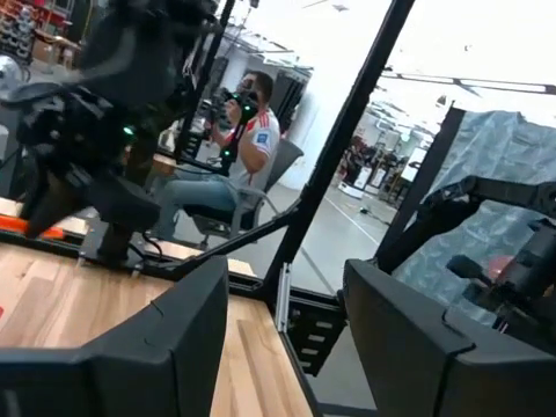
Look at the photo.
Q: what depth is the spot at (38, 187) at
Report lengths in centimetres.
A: 33.0 centimetres
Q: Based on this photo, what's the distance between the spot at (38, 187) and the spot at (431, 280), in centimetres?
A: 243.0 centimetres
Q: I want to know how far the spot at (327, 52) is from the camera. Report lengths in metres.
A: 4.743 metres
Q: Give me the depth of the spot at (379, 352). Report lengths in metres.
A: 0.084 metres
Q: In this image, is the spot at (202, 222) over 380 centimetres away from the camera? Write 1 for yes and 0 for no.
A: 0
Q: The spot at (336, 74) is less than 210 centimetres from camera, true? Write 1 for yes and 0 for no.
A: 0
